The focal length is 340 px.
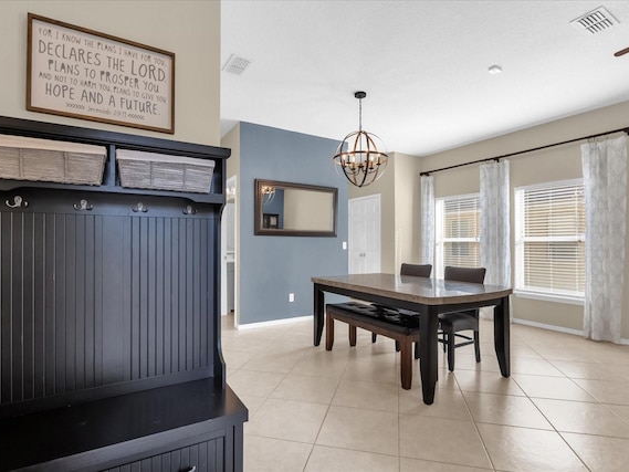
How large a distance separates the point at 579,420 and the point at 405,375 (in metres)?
1.08

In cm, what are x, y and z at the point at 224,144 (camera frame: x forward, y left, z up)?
(507, 132, 135)

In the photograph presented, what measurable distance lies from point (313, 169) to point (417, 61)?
7.56 feet

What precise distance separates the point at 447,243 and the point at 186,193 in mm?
5432

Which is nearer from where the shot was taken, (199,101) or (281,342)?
(199,101)

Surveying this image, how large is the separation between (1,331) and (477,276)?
3371 mm

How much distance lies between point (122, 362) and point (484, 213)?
196 inches

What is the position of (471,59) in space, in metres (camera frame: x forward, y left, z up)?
(2.89, -1.34, 1.50)

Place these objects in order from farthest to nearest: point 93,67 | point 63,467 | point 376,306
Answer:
point 376,306 > point 93,67 > point 63,467

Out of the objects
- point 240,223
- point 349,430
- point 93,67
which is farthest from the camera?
point 240,223

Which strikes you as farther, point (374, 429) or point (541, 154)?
point (541, 154)

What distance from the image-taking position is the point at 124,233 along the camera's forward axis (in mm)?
1129

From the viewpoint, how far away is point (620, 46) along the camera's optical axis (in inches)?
106

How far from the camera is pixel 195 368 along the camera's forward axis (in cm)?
123

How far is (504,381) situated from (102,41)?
326 centimetres

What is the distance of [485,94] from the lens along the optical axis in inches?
142

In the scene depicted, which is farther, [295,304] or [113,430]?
[295,304]

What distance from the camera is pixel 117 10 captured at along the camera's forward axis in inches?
45.6

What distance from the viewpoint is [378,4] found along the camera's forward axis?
2.23 metres

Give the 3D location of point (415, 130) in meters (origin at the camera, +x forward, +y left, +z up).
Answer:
(4.80, -1.42, 1.48)

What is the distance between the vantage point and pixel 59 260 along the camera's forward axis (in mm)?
1038

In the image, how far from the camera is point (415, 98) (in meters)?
3.72

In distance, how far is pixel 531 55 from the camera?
9.31 ft
